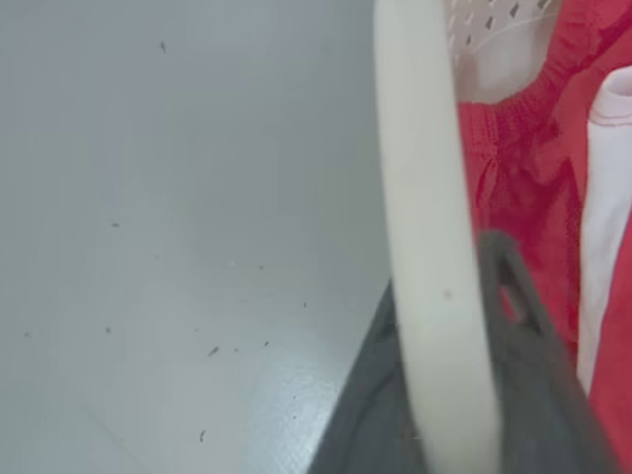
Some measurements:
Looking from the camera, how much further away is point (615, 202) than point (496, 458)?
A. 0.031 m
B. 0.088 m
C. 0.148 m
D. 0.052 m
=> B. 0.088 m
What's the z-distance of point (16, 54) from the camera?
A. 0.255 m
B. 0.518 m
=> A. 0.255 m
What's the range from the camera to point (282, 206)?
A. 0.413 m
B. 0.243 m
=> B. 0.243 m
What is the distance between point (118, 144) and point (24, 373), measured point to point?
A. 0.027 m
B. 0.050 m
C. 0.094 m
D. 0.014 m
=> C. 0.094 m
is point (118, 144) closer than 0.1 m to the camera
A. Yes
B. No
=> B. No
